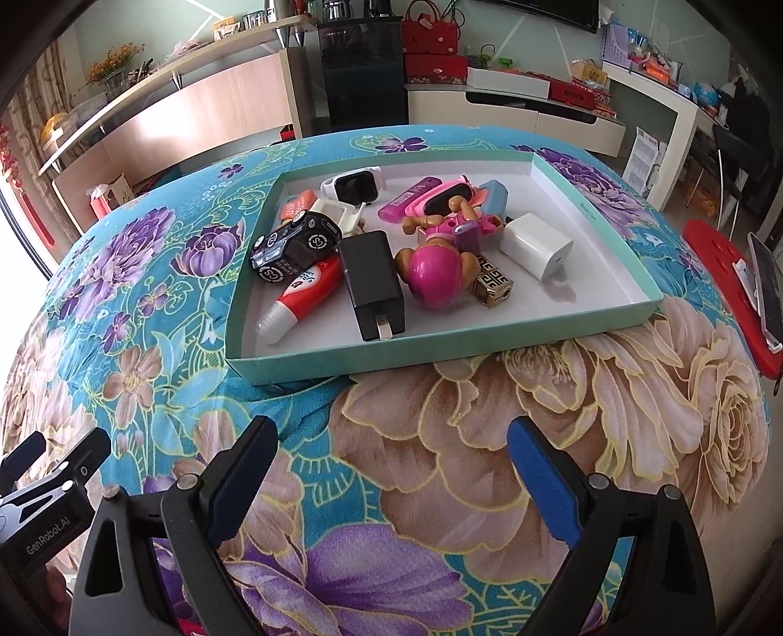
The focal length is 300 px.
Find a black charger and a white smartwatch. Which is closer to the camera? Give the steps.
Black charger: pixel (372, 283), depth ~ 15.5 cm
White smartwatch: pixel (355, 184), depth ~ 24.6 cm
Depths: 15.5 < 24.6
Closer to the camera: black charger
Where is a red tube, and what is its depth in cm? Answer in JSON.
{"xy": [304, 298], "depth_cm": 18.0}
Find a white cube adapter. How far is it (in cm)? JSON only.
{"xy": [537, 244], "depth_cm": 18.2}
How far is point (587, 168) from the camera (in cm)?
31.2
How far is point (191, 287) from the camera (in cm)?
22.6
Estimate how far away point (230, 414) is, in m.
0.157
